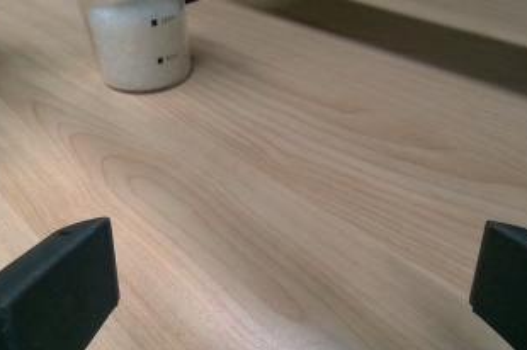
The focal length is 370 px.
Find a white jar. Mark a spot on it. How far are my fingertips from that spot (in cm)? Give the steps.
Where the fingertips would meet: at (288, 225), depth ≈ 11.2 cm
White jar: at (138, 43), depth ≈ 29.8 cm
Forward = object depth − fingertip depth = 29.8 − 11.2 = 18.6 cm
Right of the fingertips ≈ -10.7 cm
Down from the fingertips ≈ -13.6 cm
Total distance = √(forward² + right² + down²) = √(18.6² + (-10.7)² + (-13.6)²) = 25.4 cm
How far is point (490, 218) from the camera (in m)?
0.222
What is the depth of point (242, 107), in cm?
30.4
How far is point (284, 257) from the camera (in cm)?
20.2
